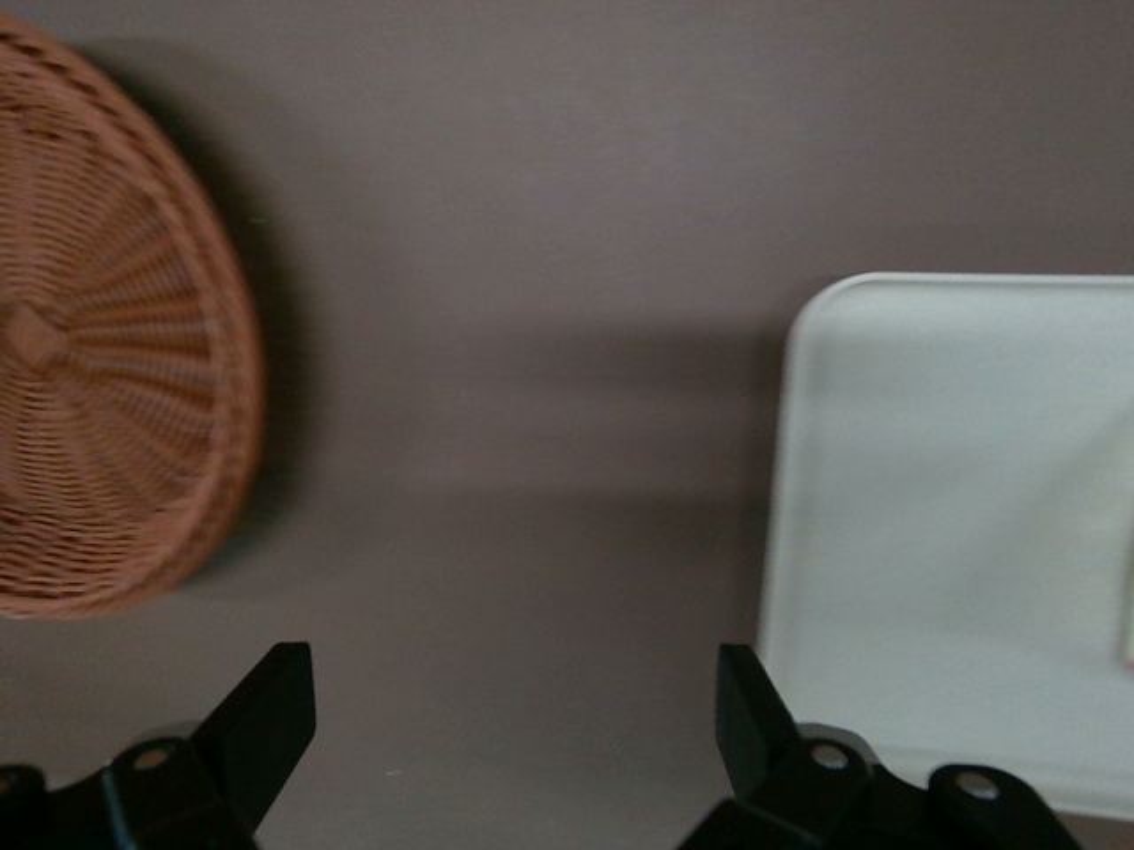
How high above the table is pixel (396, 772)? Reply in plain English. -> It's 0.0 cm up.
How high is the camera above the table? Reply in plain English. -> The camera is at 32.5 cm.
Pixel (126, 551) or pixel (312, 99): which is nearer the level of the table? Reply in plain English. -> It's pixel (312, 99).
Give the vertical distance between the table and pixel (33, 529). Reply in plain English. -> Its height is 2.4 cm.
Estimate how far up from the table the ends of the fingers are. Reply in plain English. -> The tips are 18.7 cm up.
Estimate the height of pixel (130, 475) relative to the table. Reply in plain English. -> Its height is 1.5 cm.
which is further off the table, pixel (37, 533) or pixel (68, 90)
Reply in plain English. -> It's pixel (68, 90).
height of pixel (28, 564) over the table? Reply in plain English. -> Its height is 3.9 cm.
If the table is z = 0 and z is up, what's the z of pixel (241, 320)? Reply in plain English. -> It's 5.1 cm up.
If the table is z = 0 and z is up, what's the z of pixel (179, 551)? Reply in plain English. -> Its height is 5.2 cm.
